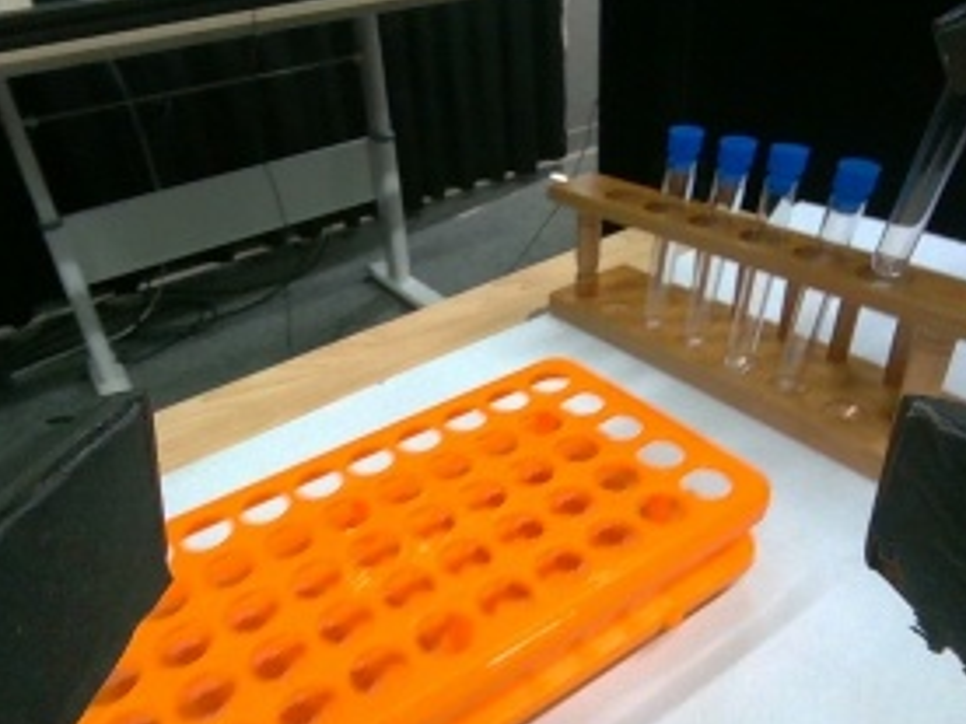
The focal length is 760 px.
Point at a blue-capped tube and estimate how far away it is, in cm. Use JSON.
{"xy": [684, 138], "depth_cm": 37.7}
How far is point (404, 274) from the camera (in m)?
1.951
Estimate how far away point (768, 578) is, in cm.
29.6
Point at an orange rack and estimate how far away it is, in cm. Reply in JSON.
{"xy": [435, 575], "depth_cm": 24.8}
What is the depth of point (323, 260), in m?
2.218
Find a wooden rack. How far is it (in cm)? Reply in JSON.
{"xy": [946, 309], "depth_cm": 28.9}
